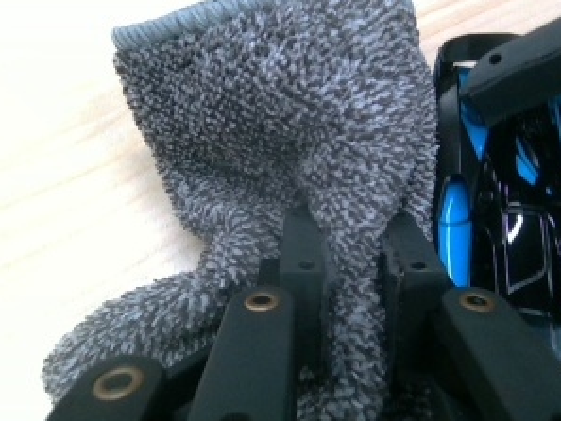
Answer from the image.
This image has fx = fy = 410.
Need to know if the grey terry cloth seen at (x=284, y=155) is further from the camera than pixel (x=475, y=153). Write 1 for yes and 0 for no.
0
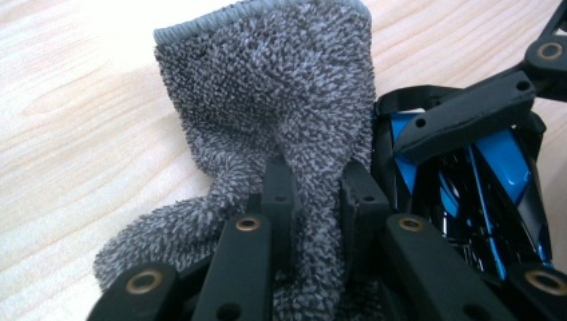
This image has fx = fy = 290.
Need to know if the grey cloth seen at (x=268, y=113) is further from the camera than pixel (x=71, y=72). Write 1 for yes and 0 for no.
0
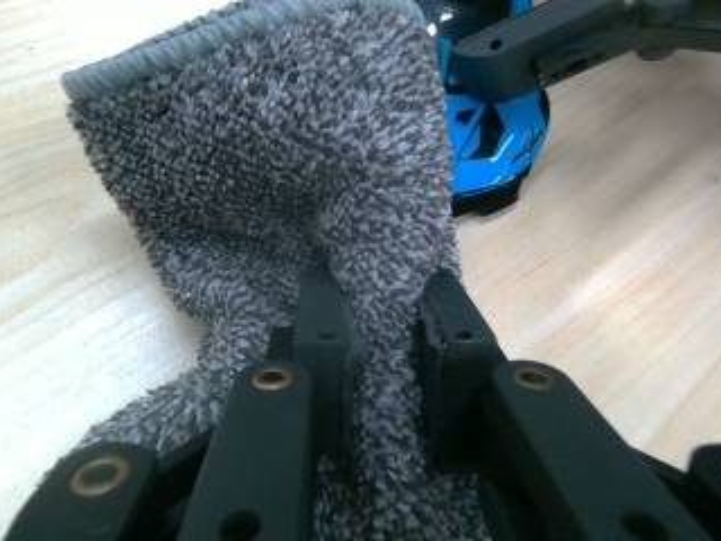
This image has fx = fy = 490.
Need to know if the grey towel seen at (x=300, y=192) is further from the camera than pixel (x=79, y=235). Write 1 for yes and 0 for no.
0
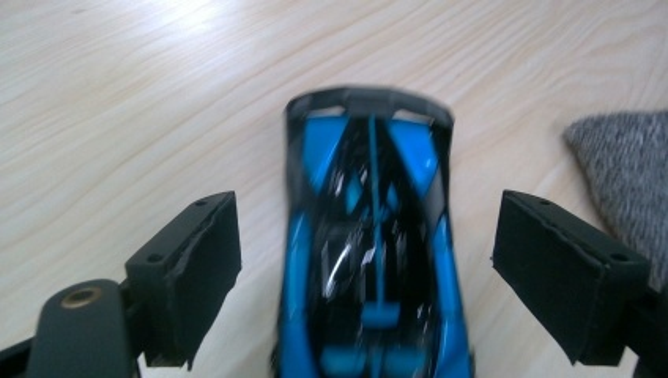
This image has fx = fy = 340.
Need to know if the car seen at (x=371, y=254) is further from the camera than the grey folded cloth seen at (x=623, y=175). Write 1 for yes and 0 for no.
0
